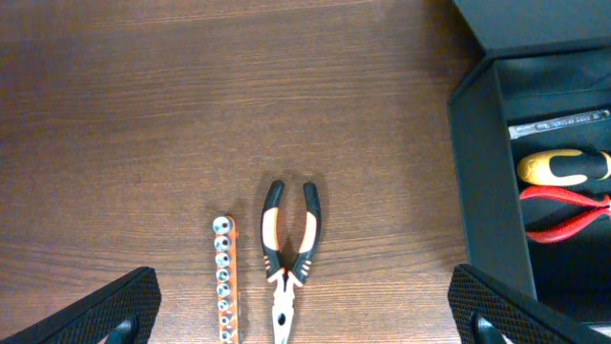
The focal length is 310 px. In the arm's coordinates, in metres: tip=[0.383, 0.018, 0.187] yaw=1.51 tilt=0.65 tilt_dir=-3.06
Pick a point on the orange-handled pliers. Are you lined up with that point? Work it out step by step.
Orange-handled pliers: pixel (289, 277)
Where the gripper would land if lowered vertically: (326, 247)
Gap right in the picture ≈ -0.032 m
Gap up in the picture ≈ -0.025 m
Picture right, in the arm's axes = (cos(yaw), sin(yaw)) = (cos(1.51), sin(1.51)) = (0.061, 0.998)
Picture up, in the arm's axes = (-sin(yaw), cos(yaw)) = (-0.998, 0.061)
Move = gap right × picture right + gap up × picture up = -0.032 × (0.061, 0.998) + (-0.025) × (-0.998, 0.061) = (0.023, -0.033) m
New position = tip + move = (0.383, 0.018) + (0.023, -0.033) = (0.406, -0.015) m
Length of the move = √(0.023² + (-0.033)²) = 0.040 m
Lined up (within 0.02 m)? 0.040 ≥ 0.02, so no
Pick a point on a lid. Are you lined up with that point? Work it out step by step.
Lid: pixel (518, 27)
Where the gripper would land if lowered vertically: (326, 247)
Gap right in the picture ≈ 0.147 m
Gap up in the picture ≈ 0.166 m
Picture right, in the arm's axes = (cos(yaw), sin(yaw)) = (cos(1.51), sin(1.51)) = (0.061, 0.998)
Picture up, in the arm's axes = (-sin(yaw), cos(yaw)) = (-0.998, 0.061)
Move = gap right × picture right + gap up × picture up = 0.147 × (0.061, 0.998) + 0.166 × (-0.998, 0.061) = (-0.157, 0.157) m
New position = tip + move = (0.383, 0.018) + (-0.157, 0.157) = (0.226, 0.175) m
Length of the move = √((-0.157)² + 0.157²) = 0.222 m
Lined up (within 0.02 m)? 0.222 ≥ 0.02, so no
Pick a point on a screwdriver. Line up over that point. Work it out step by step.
Screwdriver: pixel (557, 167)
Where the gripper would land if lowered vertically: (326, 247)
Gap right in the picture ≈ 0.189 m
Gap up in the picture ≈ 0.068 m
Picture right, in the arm's axes = (cos(yaw), sin(yaw)) = (cos(1.51), sin(1.51)) = (0.061, 0.998)
Picture up, in the arm's axes = (-sin(yaw), cos(yaw)) = (-0.998, 0.061)
Move = gap right × picture right + gap up × picture up = 0.189 × (0.061, 0.998) + 0.068 × (-0.998, 0.061) = (-0.056, 0.193) m
New position = tip + move = (0.383, 0.018) + (-0.056, 0.193) = (0.327, 0.211) m
Length of the move = √((-0.056)² + 0.193²) = 0.201 m
Lined up to begin with (within 0.02 m)? 0.201 ≥ 0.02, so no
